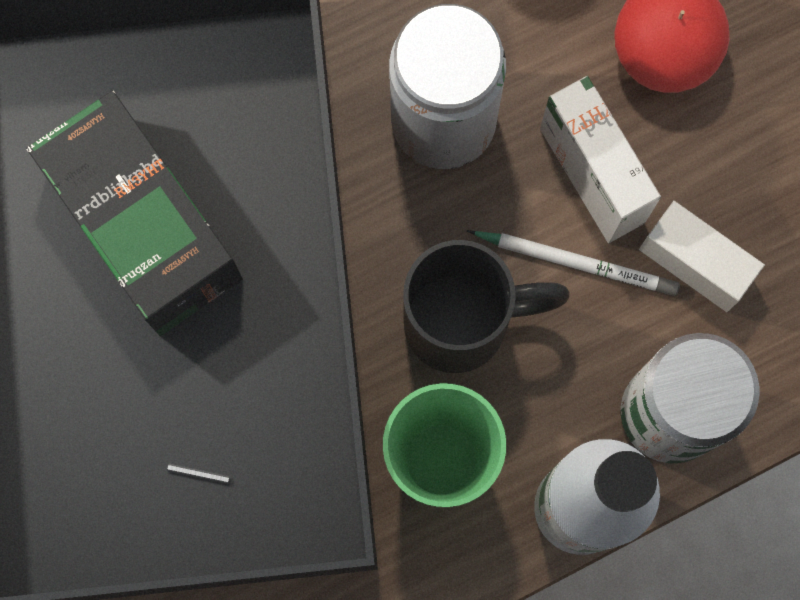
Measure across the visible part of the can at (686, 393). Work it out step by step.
True span ≈ 6.4 cm
Edge pixels: (661, 348), (715, 447)
Span in pixels = sqrt((715 - 661)^2 + (447 - 348)^2) = 113 px
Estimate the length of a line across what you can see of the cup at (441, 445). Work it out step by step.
True span ≈ 7.1 cm
Edge pixels: (383, 445), (505, 445)
Span in pixels = 505 - 383 = 122 px
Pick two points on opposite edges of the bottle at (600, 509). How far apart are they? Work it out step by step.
True span ≈ 5.9 cm
Edge pixels: (579, 446), (613, 547)
Span in pixels = sqrt((613 - 579)^2 + (547 - 446)^2) = 107 px
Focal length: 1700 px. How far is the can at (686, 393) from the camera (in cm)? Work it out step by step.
Distance from the camera = focal length * true span / span in pixels = 1700 * 6.4 / 113 = 96.3 cm
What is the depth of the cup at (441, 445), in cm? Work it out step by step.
Distance from the camera = focal length * true span / span in pixels = 1700 * 7.1 / 122 = 98.9 cm
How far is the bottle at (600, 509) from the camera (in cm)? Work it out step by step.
Distance from the camera = focal length * true span / span in pixels = 1700 * 5.9 / 107 = 93.7 cm
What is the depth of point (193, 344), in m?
1.101
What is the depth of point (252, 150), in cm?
112.4
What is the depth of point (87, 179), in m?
1.053
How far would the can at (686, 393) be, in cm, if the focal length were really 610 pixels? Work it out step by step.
Distance from the camera = focal length * true span / span in pixels = 610 * 6.4 / 113 = 34.5 cm
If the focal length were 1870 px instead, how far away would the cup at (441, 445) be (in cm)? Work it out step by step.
Distance from the camera = focal length * true span / span in pixels = 1870 * 7.1 / 122 = 108.8 cm
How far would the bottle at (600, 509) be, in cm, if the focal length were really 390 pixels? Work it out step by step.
Distance from the camera = focal length * true span / span in pixels = 390 * 5.9 / 107 = 21.5 cm
